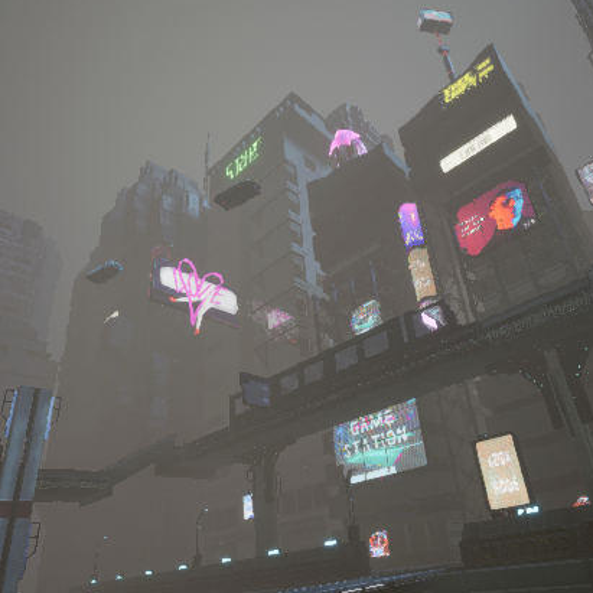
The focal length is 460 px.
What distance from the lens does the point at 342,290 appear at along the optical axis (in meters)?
50.6

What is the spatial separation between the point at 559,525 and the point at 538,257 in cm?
2041

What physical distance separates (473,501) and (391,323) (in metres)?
19.4

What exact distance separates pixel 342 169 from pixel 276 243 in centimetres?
1851

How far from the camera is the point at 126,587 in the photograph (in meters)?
44.0

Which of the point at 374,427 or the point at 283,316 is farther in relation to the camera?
the point at 283,316

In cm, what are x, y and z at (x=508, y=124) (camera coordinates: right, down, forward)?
(1924, -1537, 4075)

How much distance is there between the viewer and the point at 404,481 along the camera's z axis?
122 feet

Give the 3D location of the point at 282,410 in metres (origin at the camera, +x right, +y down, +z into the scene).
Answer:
(-0.94, 8.88, 35.49)

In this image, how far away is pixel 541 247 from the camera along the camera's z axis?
36.4m

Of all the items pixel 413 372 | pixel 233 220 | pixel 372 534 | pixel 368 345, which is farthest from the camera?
pixel 233 220

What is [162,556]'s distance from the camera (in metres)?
66.0

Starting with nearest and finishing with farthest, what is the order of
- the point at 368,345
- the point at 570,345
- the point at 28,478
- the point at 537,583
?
the point at 537,583 → the point at 570,345 → the point at 28,478 → the point at 368,345

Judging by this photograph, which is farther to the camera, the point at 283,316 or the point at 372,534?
the point at 283,316

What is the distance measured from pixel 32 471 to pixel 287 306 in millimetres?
36983

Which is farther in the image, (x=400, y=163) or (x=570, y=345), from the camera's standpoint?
(x=400, y=163)

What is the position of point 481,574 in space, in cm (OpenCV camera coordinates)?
(904, 1358, 2077)

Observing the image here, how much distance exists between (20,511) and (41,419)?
6377 mm

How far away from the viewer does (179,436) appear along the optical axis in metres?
73.8

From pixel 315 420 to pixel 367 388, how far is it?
6891 mm

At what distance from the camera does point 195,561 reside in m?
41.0

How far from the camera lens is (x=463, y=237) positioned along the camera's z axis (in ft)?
127

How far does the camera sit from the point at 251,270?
73.1 metres
